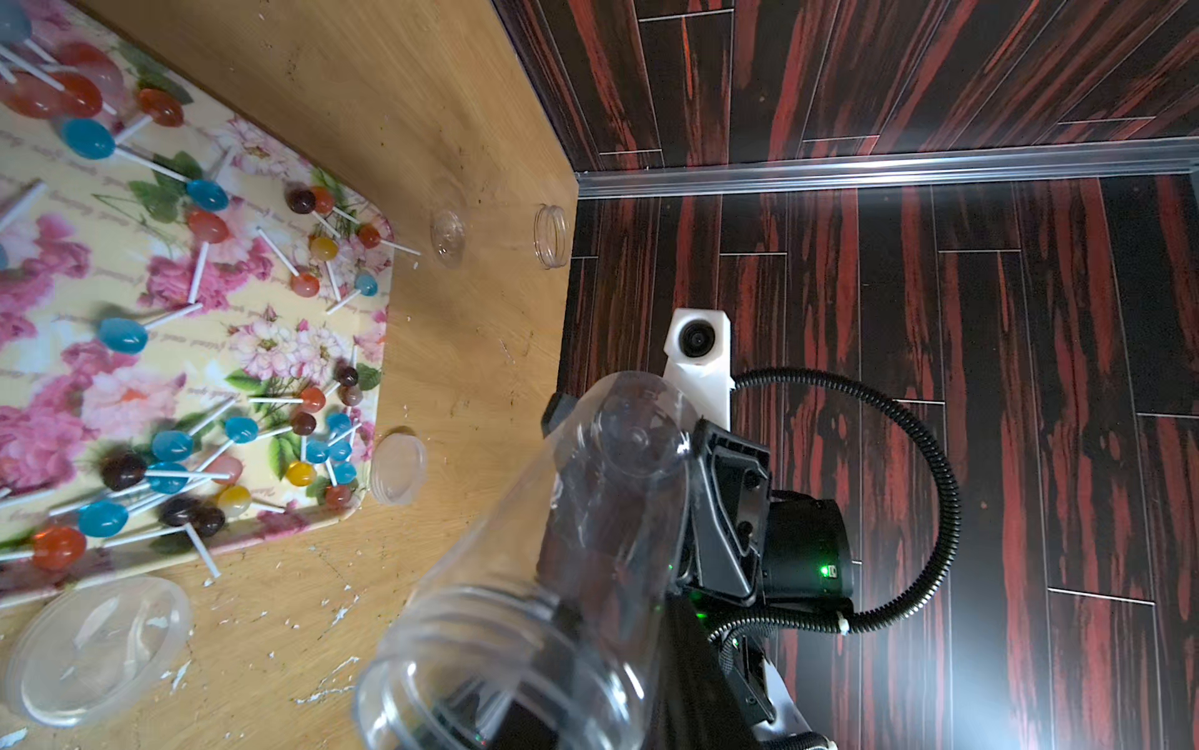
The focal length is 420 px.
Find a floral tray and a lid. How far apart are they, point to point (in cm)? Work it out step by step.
Floral tray: pixel (285, 350), depth ≈ 26.0 cm
Lid: pixel (397, 464), depth ≈ 36.2 cm
Offset in the image plane ≈ 8.7 cm
Depth offset = 36.2 - 26.0 = 10.2 cm
Straight-line distance = √(offset in the image plane² + depth offset²) = √(8.7² + 10.2²) = 13.4 cm
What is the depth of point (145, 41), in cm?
19.3
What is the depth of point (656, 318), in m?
0.743
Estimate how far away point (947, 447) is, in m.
0.626
